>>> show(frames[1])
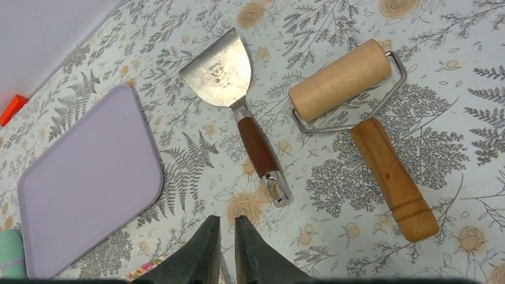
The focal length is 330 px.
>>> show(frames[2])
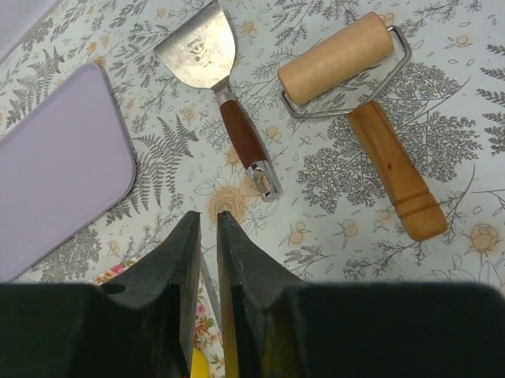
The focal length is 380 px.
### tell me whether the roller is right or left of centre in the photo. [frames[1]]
right

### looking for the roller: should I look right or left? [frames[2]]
right

